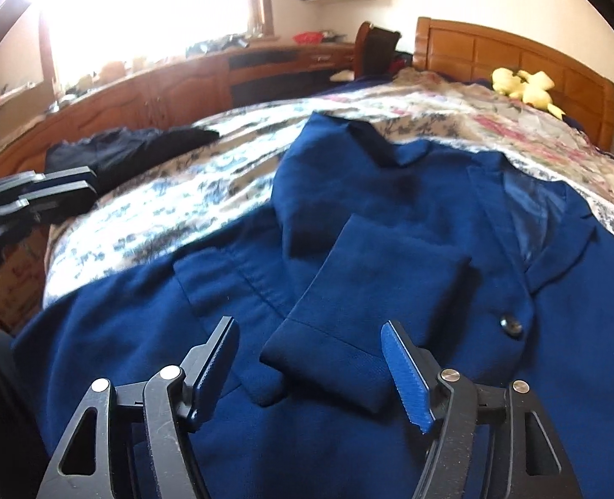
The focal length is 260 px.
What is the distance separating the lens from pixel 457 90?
0.99 meters

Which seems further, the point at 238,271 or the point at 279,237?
the point at 279,237

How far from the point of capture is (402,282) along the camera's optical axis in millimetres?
147

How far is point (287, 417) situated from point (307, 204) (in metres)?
0.15

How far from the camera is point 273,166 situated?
0.35 metres

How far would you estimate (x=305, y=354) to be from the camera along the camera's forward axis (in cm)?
11.1

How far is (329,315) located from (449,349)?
0.07 metres

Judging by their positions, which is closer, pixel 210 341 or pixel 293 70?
pixel 210 341

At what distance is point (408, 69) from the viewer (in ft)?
3.85

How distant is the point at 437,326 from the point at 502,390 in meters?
0.07

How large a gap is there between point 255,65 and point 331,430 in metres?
1.43

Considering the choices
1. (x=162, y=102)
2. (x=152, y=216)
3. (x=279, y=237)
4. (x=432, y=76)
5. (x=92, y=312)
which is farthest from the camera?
(x=432, y=76)

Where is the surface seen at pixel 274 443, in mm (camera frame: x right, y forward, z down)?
(-14, 88, 83)

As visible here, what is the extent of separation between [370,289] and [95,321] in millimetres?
184

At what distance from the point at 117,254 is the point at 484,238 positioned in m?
0.36

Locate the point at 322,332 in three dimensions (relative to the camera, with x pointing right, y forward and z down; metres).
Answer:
(0.007, 0.119, 0.040)

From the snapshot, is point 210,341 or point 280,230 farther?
point 280,230

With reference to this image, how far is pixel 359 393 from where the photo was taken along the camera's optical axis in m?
0.10

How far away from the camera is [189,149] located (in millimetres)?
413

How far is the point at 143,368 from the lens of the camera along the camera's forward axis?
0.12 m

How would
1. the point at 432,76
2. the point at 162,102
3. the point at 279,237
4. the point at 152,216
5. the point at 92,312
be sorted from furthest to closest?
1. the point at 432,76
2. the point at 162,102
3. the point at 152,216
4. the point at 279,237
5. the point at 92,312

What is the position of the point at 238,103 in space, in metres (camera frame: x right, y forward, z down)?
(-0.345, 1.130, -0.731)

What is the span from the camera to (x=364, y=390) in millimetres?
97
